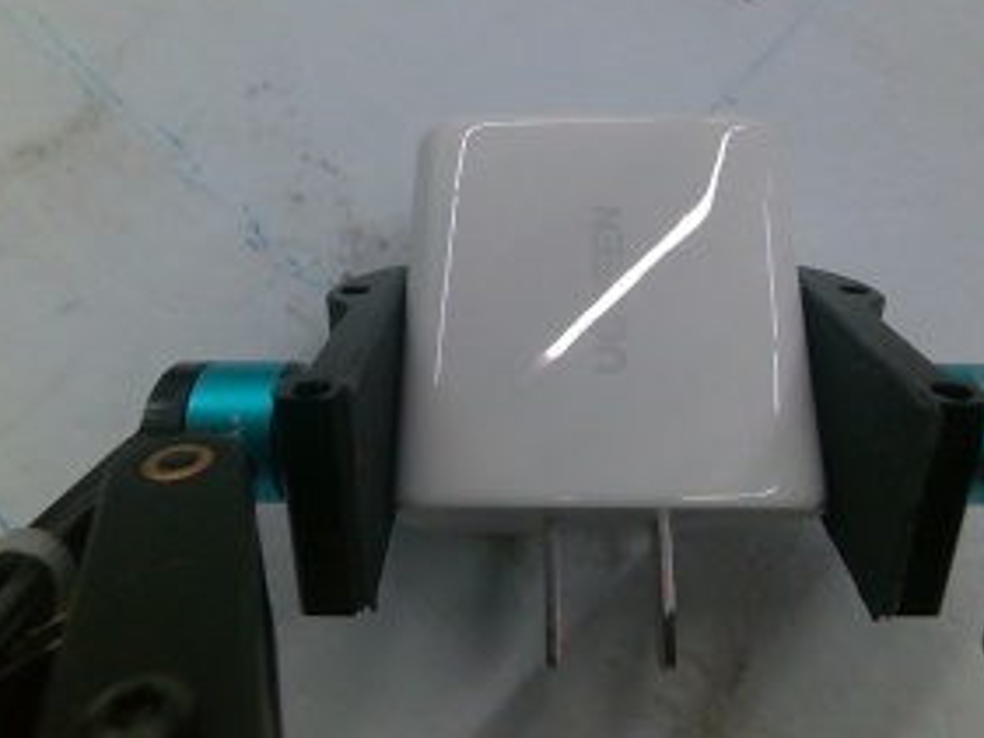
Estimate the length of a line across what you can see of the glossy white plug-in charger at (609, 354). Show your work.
Real size ≈ 4.2 cm
Edge pixels: (609, 120), (609, 508)
Size in the image = 508 - 120 = 388 px
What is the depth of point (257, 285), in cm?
11.8
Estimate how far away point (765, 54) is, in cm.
13.2
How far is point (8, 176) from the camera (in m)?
0.127
